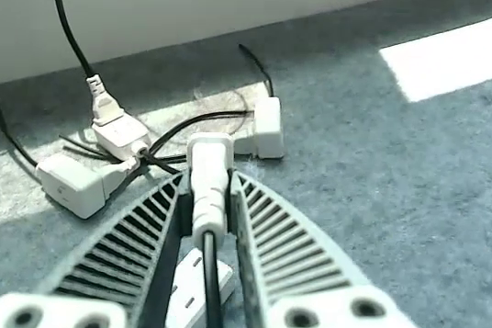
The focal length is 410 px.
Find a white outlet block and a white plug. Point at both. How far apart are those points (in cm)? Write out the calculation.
White outlet block: at (186, 312), depth ≈ 21.8 cm
White plug: at (83, 188), depth ≈ 27.4 cm
Difference across the image ≈ 9.2 cm
Depth difference = 27.4 - 21.8 = 5.6 cm
Distance = sqrt(difference across the image^2 + depth difference^2) = sqrt(9.2^2 + 5.6^2) = 10.8 cm
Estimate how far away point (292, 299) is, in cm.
7.6
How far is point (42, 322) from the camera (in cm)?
7.1
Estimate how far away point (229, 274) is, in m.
0.244
